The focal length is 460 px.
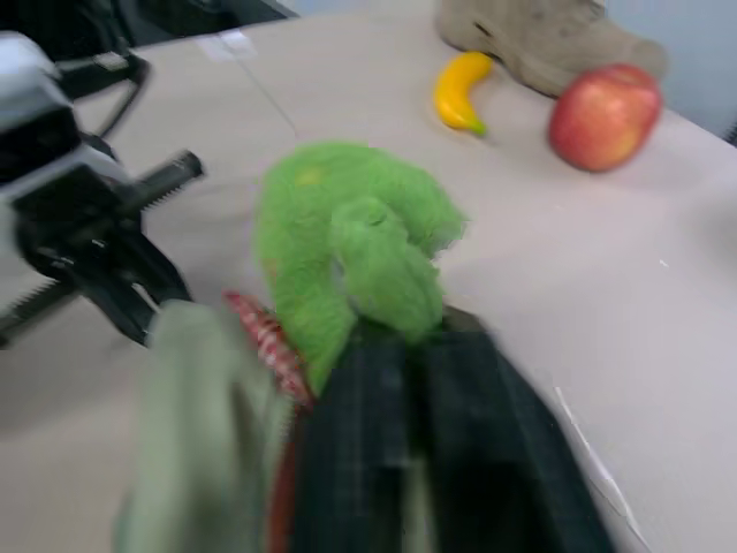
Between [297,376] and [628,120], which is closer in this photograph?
[297,376]

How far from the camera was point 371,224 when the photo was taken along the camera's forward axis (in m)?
0.088

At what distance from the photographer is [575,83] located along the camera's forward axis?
14.95 inches

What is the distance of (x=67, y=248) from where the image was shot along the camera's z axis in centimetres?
19.2

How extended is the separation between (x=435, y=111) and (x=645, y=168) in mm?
201

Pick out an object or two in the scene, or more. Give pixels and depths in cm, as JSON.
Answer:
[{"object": "keychain", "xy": [344, 243], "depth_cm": 8.8}]

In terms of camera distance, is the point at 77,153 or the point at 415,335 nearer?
the point at 415,335

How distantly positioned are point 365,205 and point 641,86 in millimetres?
376

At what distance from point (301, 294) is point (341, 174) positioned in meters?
0.029

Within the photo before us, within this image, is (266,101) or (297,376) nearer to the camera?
(297,376)

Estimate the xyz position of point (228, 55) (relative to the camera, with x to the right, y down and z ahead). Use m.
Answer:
(-0.155, -0.253, 0.513)

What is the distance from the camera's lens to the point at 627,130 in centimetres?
35.9

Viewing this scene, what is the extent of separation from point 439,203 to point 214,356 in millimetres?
79

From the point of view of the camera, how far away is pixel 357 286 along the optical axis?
0.085 meters

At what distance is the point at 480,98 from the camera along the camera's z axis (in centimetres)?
46.1

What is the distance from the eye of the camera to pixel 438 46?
53.5 centimetres

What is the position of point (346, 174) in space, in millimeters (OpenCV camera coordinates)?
(-4, -23, 102)

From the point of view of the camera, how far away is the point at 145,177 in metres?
0.221
